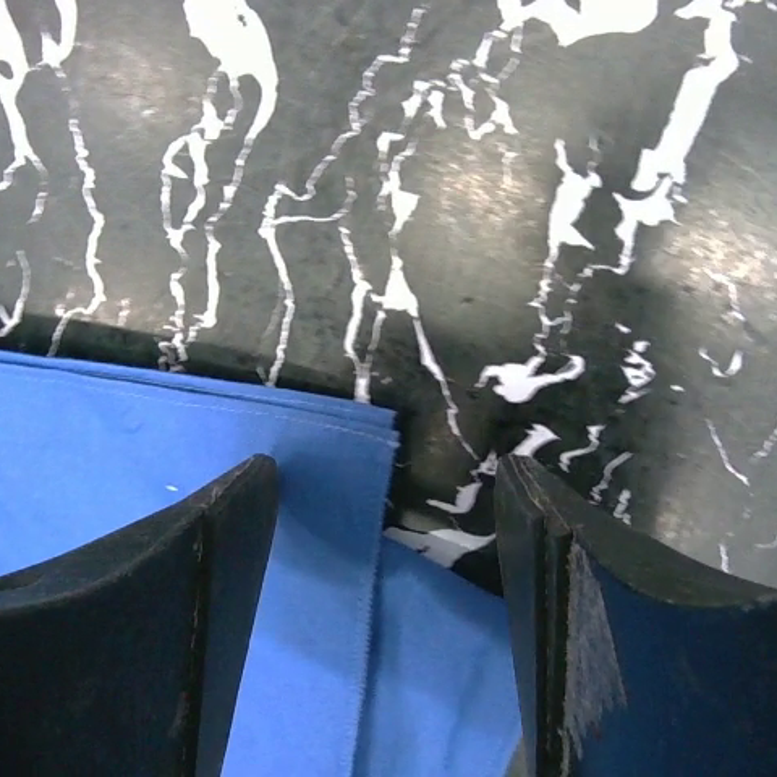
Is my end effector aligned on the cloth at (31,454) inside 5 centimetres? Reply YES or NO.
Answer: NO
